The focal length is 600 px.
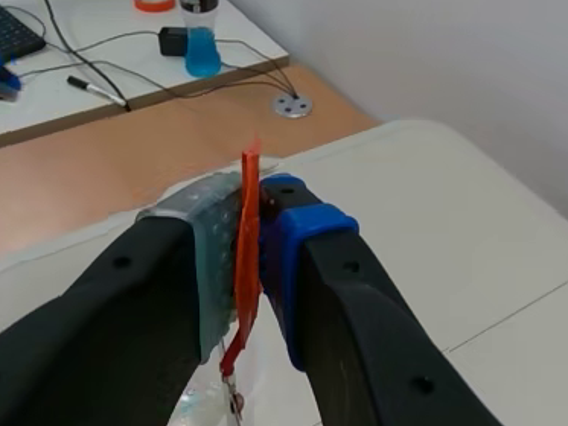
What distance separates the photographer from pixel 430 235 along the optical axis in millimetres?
575

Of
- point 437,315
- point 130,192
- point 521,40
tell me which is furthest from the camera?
point 130,192

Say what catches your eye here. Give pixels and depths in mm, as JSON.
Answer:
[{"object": "orange handle", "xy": [250, 280], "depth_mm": 123}]

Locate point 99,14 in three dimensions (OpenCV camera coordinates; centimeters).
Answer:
(-40.1, -43.3, 129.3)

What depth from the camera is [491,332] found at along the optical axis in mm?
499

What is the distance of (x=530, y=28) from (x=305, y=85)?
513mm

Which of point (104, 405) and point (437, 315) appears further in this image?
point (437, 315)

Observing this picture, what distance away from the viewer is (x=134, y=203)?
0.904 metres

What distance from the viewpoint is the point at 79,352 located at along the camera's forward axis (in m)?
0.074

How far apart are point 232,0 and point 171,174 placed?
60.9 centimetres

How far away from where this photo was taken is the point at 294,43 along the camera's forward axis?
120.1 cm

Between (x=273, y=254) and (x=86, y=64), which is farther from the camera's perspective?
(x=86, y=64)

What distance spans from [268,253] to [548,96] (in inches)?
27.68

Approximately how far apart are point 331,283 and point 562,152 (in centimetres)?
73.5

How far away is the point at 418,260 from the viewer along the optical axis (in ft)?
1.813

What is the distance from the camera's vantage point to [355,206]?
1.968 feet

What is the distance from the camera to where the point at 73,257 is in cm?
53.9

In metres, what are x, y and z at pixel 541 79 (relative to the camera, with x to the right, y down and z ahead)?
(0.320, -0.165, 0.717)
